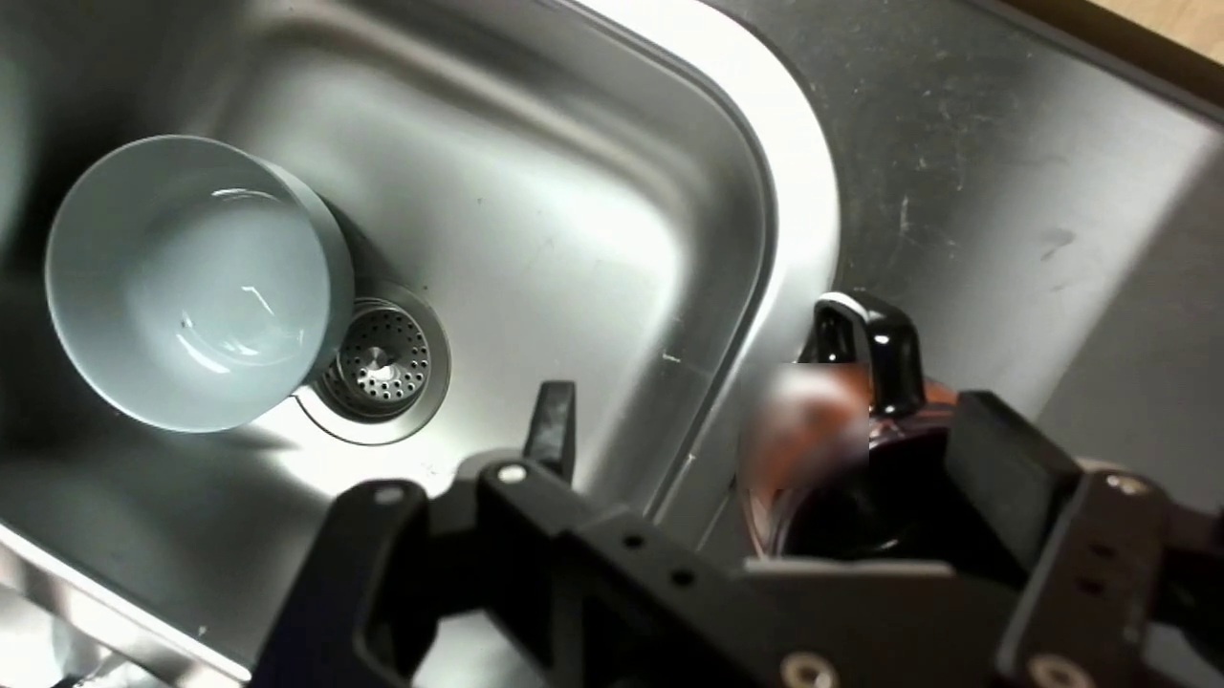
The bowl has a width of 18.0 centimetres.
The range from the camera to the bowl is 48.6 centimetres.
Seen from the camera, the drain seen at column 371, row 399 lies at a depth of 49.3 centimetres.
